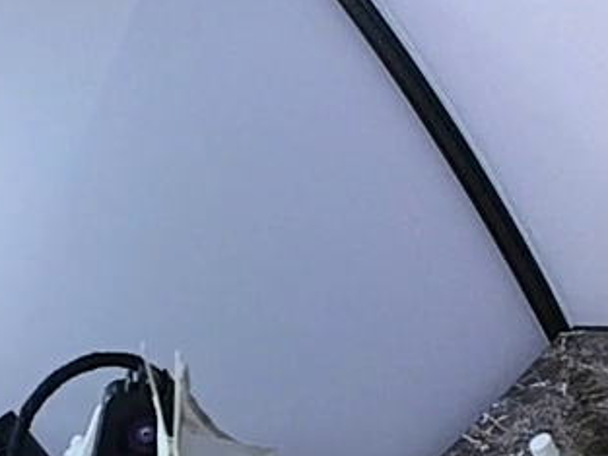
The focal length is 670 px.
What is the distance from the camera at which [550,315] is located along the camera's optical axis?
3.217ft

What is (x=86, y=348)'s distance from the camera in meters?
0.734

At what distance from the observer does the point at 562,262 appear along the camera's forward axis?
3.023ft

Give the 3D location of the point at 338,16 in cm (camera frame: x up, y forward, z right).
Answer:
(30.3, 93.3, 5.7)

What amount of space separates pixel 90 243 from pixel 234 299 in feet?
0.618

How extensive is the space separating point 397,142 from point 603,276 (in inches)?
13.54

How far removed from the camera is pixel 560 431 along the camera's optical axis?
73.2cm

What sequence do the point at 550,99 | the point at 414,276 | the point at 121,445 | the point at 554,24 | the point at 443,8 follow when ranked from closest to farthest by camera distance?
1. the point at 121,445
2. the point at 554,24
3. the point at 550,99
4. the point at 443,8
5. the point at 414,276

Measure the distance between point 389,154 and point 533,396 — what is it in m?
0.384

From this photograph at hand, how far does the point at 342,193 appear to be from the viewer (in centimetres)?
89.2

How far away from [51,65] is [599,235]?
73.3 centimetres

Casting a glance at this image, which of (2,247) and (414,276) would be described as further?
(414,276)

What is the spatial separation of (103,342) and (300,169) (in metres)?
0.335

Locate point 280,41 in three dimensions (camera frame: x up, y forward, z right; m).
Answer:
(0.254, 0.889, -0.027)

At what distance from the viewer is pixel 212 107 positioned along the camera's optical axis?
837 millimetres

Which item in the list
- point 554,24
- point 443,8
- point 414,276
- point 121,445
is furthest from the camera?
point 414,276

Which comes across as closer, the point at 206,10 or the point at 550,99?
the point at 550,99

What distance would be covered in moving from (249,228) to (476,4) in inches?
15.75

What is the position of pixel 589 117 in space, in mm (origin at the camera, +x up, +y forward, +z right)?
(131, 740, 342)

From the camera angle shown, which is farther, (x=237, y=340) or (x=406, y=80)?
(x=406, y=80)

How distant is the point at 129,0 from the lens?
31.99 inches

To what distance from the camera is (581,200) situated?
82.3cm

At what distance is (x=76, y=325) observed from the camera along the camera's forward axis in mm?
733
